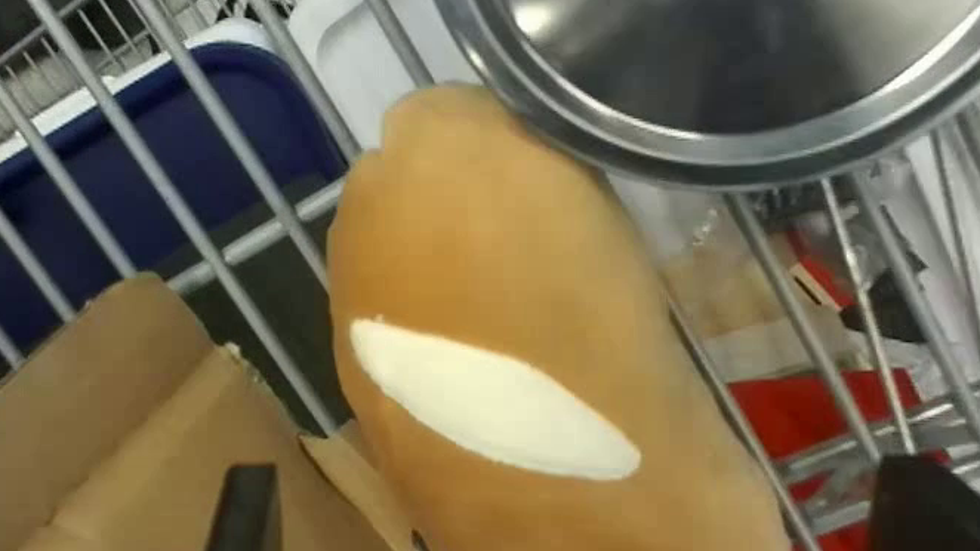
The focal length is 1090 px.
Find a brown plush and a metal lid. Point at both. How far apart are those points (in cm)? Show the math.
Brown plush: pixel (486, 249), depth ≈ 17.4 cm
Metal lid: pixel (730, 12), depth ≈ 16.2 cm
Gap in the image plane ≈ 4.9 cm
Depth gap = 17.4 − 16.2 = 1.2 cm
Straight-line distance = √(gap in the image plane² + depth gap²) = √(4.9² + 1.2²) = 5.0 cm
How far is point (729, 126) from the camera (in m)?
0.168
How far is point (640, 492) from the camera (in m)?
0.177
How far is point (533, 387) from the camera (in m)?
0.174
